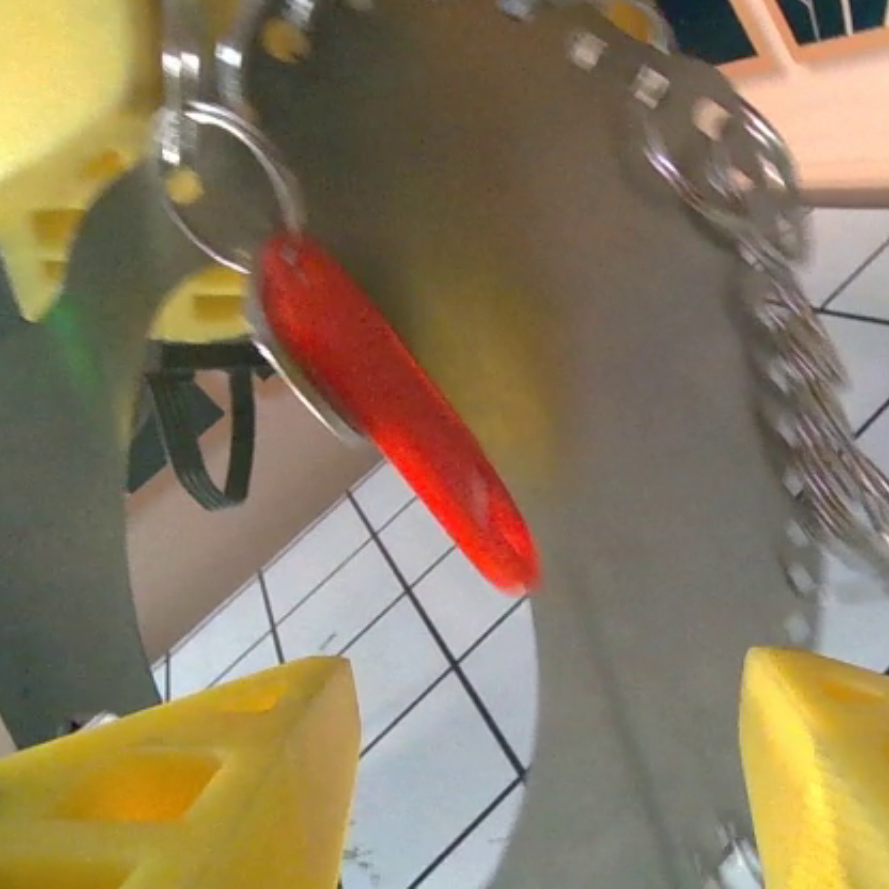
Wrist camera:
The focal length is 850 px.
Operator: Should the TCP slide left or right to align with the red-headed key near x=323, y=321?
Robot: left
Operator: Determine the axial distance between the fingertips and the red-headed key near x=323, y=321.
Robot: 1.4 cm
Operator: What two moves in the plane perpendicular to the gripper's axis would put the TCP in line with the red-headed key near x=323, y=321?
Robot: left 2.4 cm, then up 3.9 cm
